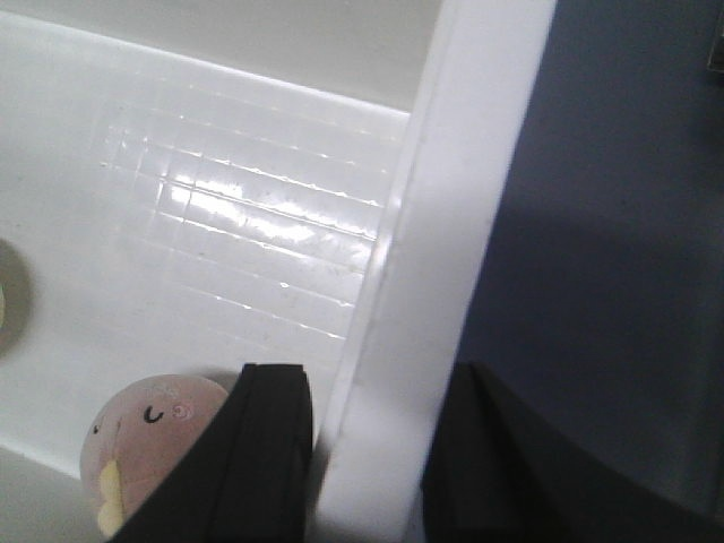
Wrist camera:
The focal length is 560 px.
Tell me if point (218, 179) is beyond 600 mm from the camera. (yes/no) No.
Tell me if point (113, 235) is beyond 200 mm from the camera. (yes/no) Yes.
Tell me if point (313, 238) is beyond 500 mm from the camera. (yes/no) No.
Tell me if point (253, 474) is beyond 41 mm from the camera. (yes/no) Yes.
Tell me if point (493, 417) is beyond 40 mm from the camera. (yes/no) Yes.
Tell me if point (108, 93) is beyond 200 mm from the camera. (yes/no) Yes.
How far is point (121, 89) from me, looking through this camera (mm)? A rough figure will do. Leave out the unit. 338
